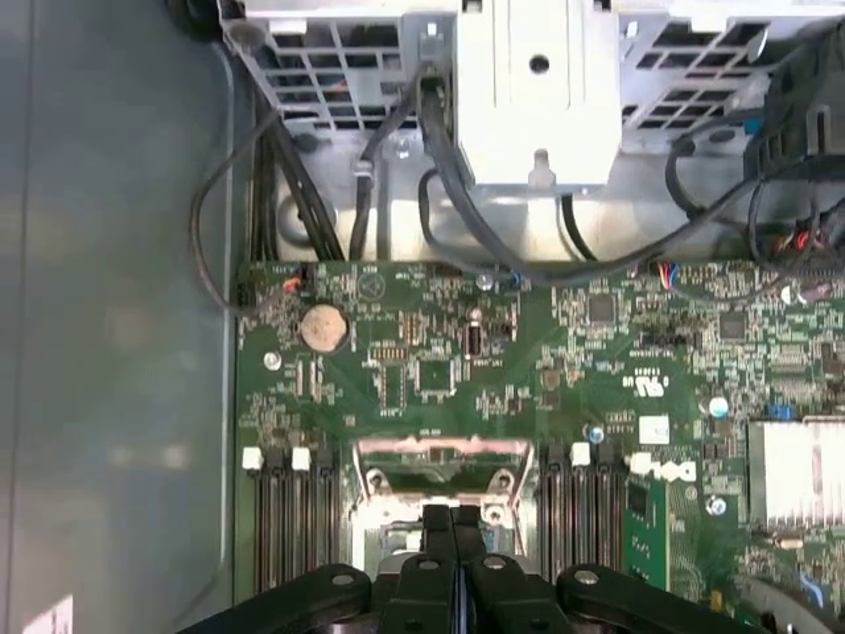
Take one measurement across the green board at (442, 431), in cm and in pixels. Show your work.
Physical size ~ 22.5 cm
Opposite edges: (237, 423), (746, 443)
Apparent size = sqrt((746 - 237)**2 + (443 - 423)**2) = 509 px
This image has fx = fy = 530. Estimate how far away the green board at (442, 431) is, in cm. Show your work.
Depth = focal length * physical size / apparent size = 530 * 22.5 / 509 = 23.4 cm
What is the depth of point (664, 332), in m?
0.230
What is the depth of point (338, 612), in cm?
9.8
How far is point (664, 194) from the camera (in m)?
0.248
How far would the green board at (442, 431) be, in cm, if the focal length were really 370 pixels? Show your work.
Depth = focal length * physical size / apparent size = 370 * 22.5 / 509 = 16.4 cm
